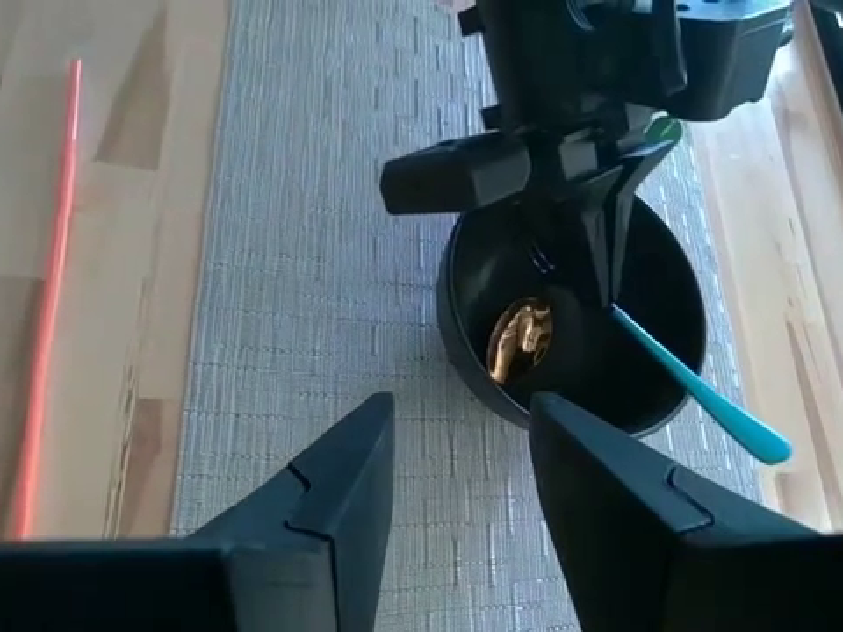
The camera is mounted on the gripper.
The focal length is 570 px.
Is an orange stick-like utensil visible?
yep

